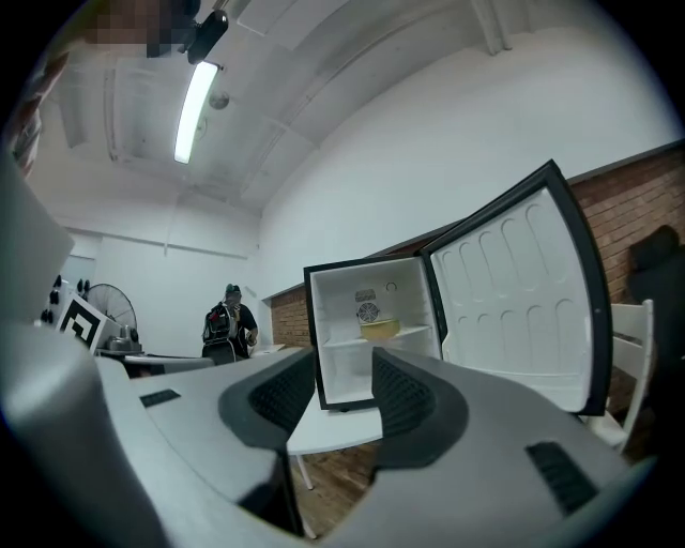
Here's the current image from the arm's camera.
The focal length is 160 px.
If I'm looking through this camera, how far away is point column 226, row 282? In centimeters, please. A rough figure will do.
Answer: 209 centimeters
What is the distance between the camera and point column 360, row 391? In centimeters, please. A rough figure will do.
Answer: 46 centimeters
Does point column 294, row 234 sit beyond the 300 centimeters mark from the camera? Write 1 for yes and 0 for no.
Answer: 0
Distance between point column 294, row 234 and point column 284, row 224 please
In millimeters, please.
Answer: 372 millimeters
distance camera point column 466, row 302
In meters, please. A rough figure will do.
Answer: 0.35 meters
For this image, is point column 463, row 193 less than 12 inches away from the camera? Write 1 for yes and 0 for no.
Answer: 0
